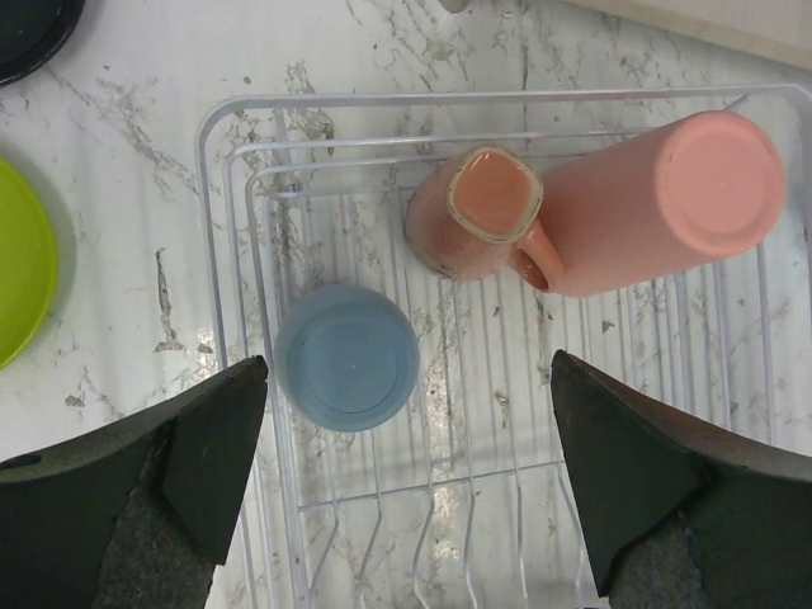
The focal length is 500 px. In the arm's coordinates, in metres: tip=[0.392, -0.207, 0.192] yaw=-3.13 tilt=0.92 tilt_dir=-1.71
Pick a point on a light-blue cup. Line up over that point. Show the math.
Light-blue cup: at (345, 349)
Where the gripper would land: (383, 356)
Gap right in the image ≈ -0.015 m
Gap up in the image ≈ 0.003 m
Image right, in the arm's axes = (cos(yaw), sin(yaw)) = (cos(-3.13), sin(-3.13)) = (-1.000, -0.012)
Image up, in the arm's axes = (-sin(yaw), cos(yaw)) = (0.012, -1.000)
Move = gap right * image right + gap up * image up = -0.015 * (-1.000, -0.012) + 0.003 * (0.012, -1.000) = (0.015, -0.003) m
New position = tip + move = (0.392, -0.207) + (0.015, -0.003) = (0.407, -0.210) m
Distance to move = sqrt(0.015^2 + (-0.003)^2) = 0.015 m
Lined up before moving (within 0.02 m)? 0.015 < 0.02, so yes
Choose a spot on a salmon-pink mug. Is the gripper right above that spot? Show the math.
Salmon-pink mug: at (472, 216)
Where the gripper would land: (383, 356)
Gap right in the image ≈ 0.043 m
Gap up in the image ≈ 0.062 m
Image right, in the arm's axes = (cos(yaw), sin(yaw)) = (cos(-3.13), sin(-3.13)) = (-1.000, -0.012)
Image up, in the arm's axes = (-sin(yaw), cos(yaw)) = (0.012, -1.000)
Move = gap right * image right + gap up * image up = 0.043 * (-1.000, -0.012) + 0.062 * (0.012, -1.000) = (-0.042, -0.063) m
New position = tip + move = (0.392, -0.207) + (-0.042, -0.063) = (0.350, -0.270) m
Distance to move = sqrt((-0.042)^2 + (-0.063)^2) = 0.076 m
Lined up (within 0.02 m)? 0.076 >= 0.02, so no
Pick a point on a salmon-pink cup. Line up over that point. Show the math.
Salmon-pink cup: at (673, 199)
Where the gripper would land: (383, 356)
Gap right in the image ≈ 0.112 m
Gap up in the image ≈ 0.063 m
Image right, in the arm's axes = (cos(yaw), sin(yaw)) = (cos(-3.13), sin(-3.13)) = (-1.000, -0.012)
Image up, in the arm's axes = (-sin(yaw), cos(yaw)) = (0.012, -1.000)
Move = gap right * image right + gap up * image up = 0.112 * (-1.000, -0.012) + 0.063 * (0.012, -1.000) = (-0.111, -0.064) m
New position = tip + move = (0.392, -0.207) + (-0.111, -0.064) = (0.281, -0.271) m
Distance to move = sqrt((-0.111)^2 + (-0.064)^2) = 0.128 m
Lined up before moving (within 0.02 m)? 0.128 >= 0.02, so no
